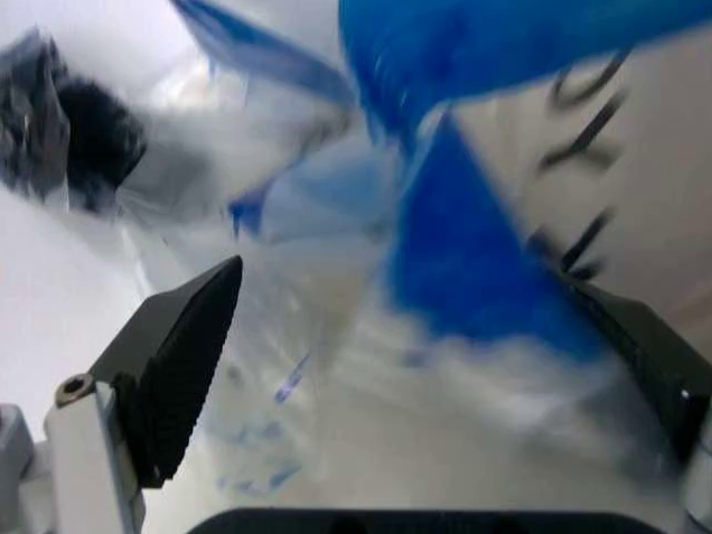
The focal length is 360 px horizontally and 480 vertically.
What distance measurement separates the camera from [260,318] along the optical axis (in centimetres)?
24.3

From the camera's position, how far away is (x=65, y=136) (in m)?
0.176

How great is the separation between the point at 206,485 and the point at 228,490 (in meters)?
0.018

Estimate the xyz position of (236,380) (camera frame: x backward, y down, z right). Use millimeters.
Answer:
(-237, 56, -78)

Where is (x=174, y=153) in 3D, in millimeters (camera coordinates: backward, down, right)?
(-209, -49, -105)

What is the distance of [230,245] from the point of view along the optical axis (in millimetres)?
232

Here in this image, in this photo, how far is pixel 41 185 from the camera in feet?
0.585

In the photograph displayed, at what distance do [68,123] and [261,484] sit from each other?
0.627 ft

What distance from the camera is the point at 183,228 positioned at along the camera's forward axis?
0.221 meters

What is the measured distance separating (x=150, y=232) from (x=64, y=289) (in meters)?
0.050

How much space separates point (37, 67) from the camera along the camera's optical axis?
17.0 cm

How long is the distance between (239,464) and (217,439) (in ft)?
0.065

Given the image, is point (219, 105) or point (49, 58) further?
point (219, 105)

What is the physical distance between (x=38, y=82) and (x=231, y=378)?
6.02 inches

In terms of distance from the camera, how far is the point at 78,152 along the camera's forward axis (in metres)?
0.180

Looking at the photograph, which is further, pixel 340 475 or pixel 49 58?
pixel 340 475

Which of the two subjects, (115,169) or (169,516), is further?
(169,516)

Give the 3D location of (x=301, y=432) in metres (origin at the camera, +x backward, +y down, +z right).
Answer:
(-0.259, 0.089, -0.039)

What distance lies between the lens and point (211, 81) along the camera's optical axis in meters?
0.218

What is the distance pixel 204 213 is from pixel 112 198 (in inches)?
1.92

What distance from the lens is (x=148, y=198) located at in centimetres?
20.7
